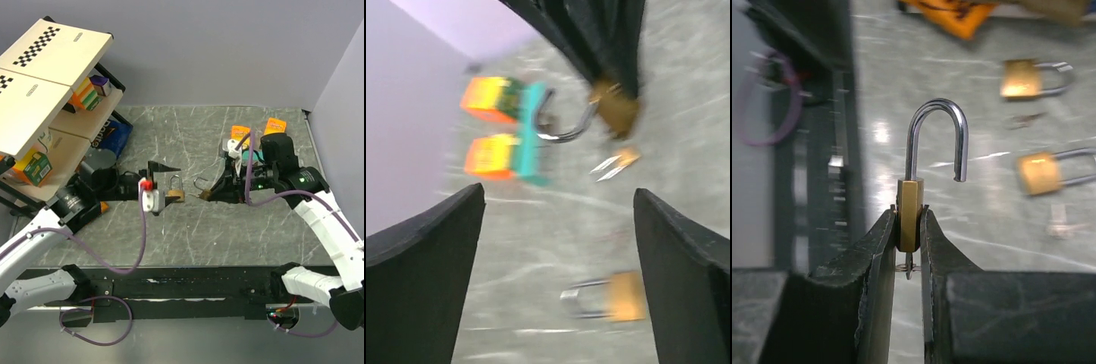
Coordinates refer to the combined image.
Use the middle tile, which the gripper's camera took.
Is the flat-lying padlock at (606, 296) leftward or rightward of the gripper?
Right.

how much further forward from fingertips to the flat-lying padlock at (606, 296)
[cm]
7.0 cm.

